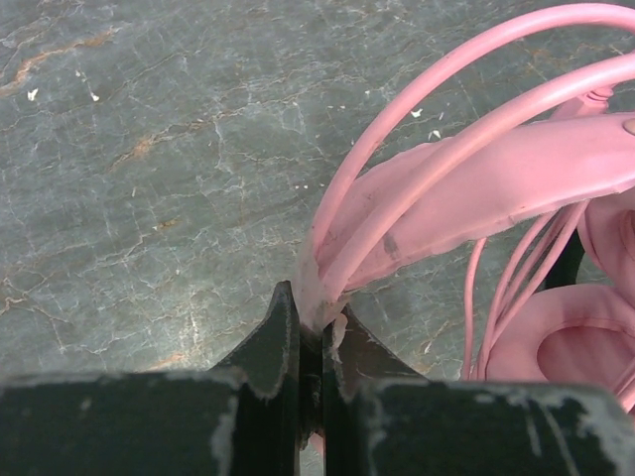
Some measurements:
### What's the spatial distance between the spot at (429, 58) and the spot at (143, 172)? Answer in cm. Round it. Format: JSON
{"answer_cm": 26}

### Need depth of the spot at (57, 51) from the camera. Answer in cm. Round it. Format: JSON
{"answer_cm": 35}

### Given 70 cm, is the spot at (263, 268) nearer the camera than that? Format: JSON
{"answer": true}

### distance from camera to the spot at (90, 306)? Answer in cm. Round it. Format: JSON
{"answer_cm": 32}

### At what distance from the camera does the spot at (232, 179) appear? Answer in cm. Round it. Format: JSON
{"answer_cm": 35}

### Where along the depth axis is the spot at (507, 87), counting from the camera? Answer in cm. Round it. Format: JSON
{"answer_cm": 39}

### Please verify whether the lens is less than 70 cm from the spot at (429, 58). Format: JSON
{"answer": true}

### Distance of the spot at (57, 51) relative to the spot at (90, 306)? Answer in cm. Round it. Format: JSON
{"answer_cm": 21}

